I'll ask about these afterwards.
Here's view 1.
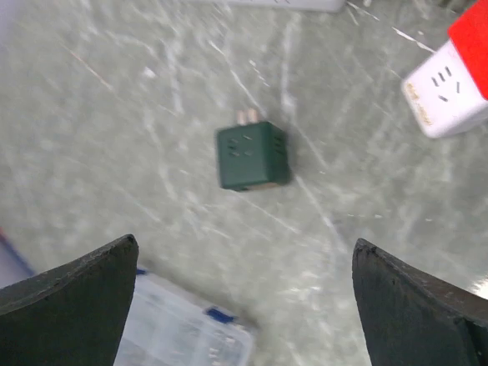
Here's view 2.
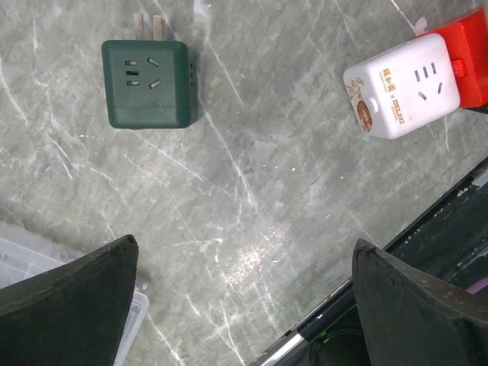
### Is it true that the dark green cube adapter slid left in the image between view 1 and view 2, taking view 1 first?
yes

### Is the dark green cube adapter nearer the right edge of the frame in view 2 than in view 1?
no

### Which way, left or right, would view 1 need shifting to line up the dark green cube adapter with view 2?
left

